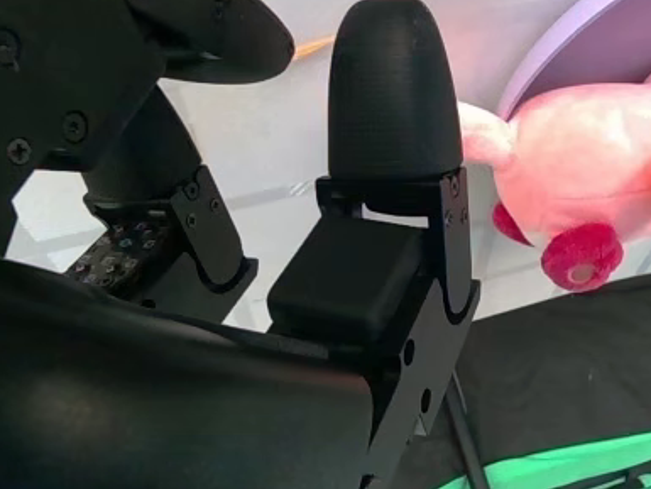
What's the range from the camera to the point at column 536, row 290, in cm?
Approximately 58.5cm

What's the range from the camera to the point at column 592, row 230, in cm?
Approximately 28.7cm

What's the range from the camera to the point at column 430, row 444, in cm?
Approximately 91.5cm

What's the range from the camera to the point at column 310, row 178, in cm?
Approximately 36.0cm

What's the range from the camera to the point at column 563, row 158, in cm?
Approximately 28.1cm

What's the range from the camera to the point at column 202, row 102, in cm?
Approximately 29.0cm

